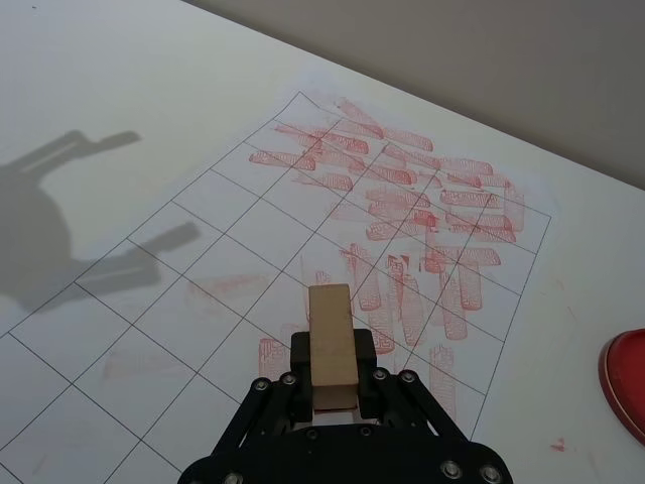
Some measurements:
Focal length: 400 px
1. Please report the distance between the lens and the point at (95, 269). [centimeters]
20.0
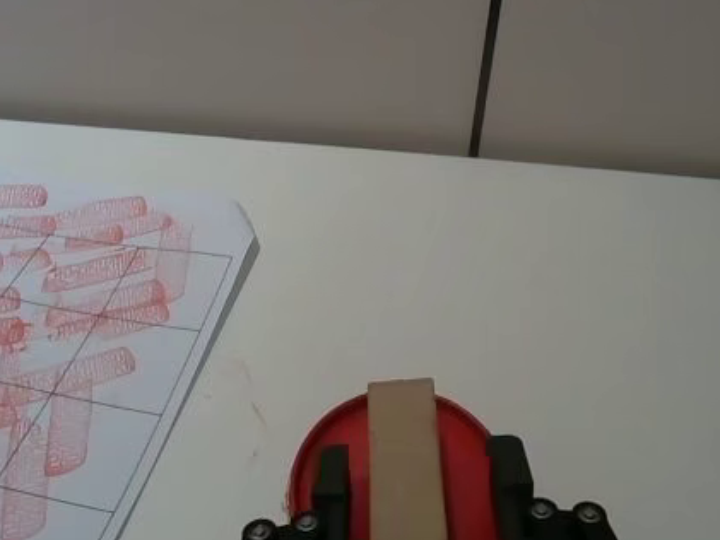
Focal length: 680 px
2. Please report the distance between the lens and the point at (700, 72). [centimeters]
27.2
